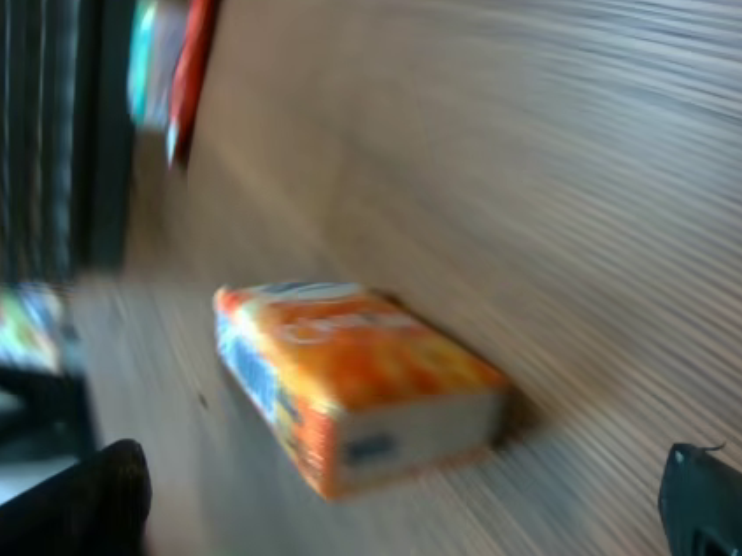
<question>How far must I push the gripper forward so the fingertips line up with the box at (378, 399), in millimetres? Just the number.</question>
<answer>26</answer>
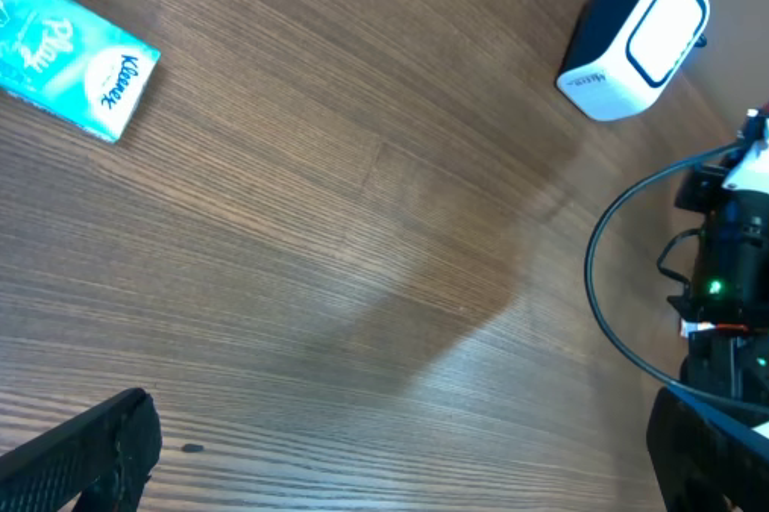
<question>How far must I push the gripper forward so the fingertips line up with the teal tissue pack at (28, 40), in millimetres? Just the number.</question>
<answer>166</answer>
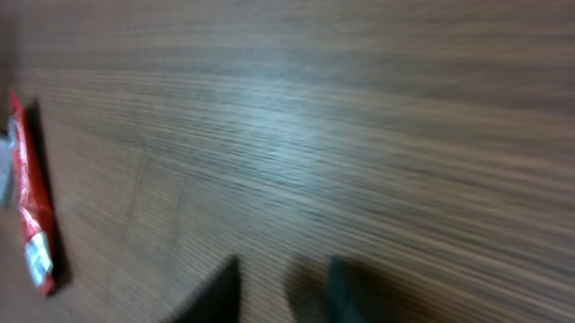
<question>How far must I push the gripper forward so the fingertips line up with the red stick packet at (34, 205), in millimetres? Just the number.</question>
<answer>85</answer>
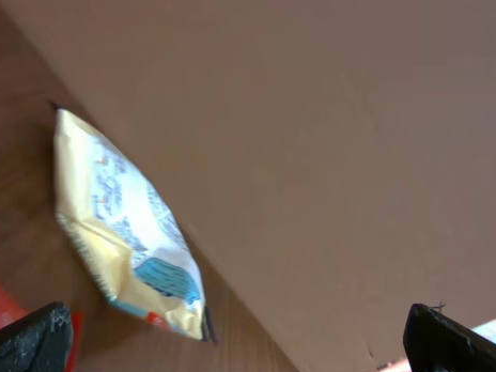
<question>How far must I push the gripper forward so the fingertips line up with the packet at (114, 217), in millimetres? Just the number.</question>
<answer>170</answer>
